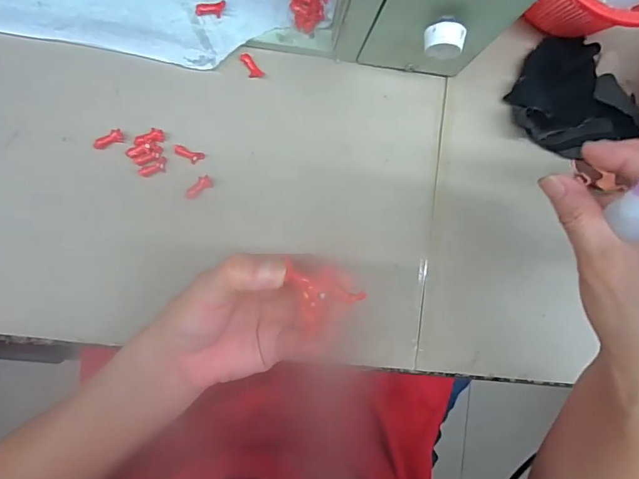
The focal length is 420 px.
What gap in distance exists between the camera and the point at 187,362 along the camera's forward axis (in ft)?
0.800

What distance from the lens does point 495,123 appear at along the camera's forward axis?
363 mm

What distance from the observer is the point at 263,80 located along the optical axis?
1.106 feet

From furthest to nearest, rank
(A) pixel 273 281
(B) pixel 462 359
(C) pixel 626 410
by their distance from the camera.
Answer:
(B) pixel 462 359 → (C) pixel 626 410 → (A) pixel 273 281

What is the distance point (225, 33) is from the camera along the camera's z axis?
0.322 meters

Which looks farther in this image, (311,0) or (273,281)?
(311,0)

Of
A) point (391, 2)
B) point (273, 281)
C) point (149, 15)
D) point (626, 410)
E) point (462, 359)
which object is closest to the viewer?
point (273, 281)

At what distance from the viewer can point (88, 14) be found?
304mm

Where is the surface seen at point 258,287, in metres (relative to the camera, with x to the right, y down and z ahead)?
(-0.032, 0.025, 0.216)

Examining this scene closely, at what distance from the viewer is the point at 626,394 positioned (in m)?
0.233

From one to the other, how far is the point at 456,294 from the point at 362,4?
0.237 metres

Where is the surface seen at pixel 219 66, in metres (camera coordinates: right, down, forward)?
(-0.078, -0.135, 0.329)

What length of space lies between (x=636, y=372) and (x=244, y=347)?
216 mm

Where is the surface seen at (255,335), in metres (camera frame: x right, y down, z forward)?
(-0.041, 0.061, 0.265)

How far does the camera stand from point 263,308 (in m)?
0.271

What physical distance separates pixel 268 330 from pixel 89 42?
25.7 cm

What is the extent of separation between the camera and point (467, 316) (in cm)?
36.6

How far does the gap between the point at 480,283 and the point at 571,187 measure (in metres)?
0.148

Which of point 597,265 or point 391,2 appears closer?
point 597,265

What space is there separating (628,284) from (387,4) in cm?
21.0

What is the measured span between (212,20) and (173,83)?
56mm

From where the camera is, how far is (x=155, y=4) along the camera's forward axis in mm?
311
